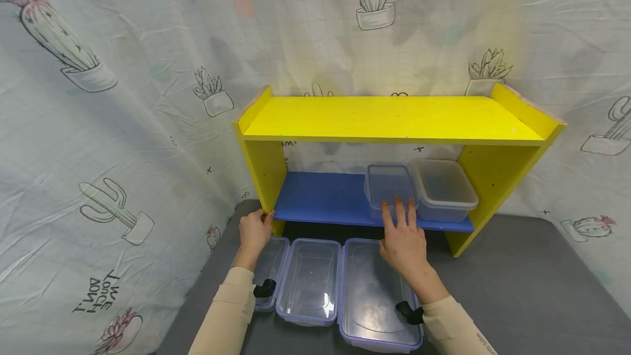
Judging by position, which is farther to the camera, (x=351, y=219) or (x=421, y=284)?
(x=351, y=219)

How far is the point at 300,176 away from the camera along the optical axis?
28.28 inches

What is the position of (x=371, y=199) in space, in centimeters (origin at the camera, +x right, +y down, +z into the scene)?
(12.3, 5.7, 53.3)

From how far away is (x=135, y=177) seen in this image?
407 mm

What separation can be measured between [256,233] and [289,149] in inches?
11.62

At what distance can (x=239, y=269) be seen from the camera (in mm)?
458

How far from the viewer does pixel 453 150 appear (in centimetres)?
61.3

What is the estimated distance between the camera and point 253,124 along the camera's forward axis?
17.15 inches

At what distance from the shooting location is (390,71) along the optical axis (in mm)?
482

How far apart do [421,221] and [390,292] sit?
0.19 m

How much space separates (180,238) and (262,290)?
0.764ft

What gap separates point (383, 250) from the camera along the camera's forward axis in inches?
18.24

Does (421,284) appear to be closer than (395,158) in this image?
Yes

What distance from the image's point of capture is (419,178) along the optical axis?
1.853 feet

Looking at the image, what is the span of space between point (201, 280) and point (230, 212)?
238mm

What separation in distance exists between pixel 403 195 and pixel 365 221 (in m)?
0.12

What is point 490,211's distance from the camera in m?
0.48

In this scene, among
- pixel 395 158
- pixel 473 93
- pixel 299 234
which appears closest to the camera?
pixel 473 93

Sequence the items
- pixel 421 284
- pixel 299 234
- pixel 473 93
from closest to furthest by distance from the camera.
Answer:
pixel 421 284
pixel 473 93
pixel 299 234

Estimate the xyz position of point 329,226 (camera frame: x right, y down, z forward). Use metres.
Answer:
(0.043, 0.225, 0.945)

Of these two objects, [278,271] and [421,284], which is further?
[278,271]

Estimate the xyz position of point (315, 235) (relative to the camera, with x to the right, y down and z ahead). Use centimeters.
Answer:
(-1.4, 26.2, 93.6)

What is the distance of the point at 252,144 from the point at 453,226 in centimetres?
49.3
